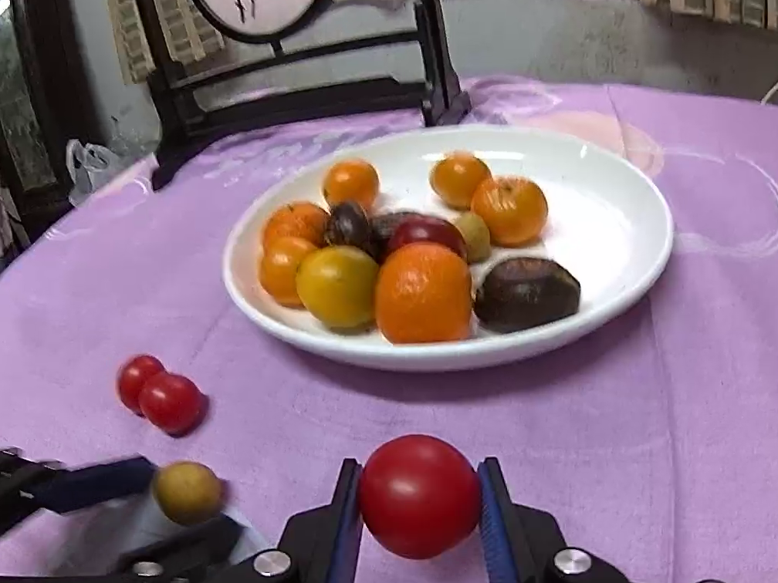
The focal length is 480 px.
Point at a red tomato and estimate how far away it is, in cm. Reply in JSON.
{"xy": [421, 496], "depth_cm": 10.3}
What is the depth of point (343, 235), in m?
0.230
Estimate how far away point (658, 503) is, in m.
0.147
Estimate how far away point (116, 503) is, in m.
0.179
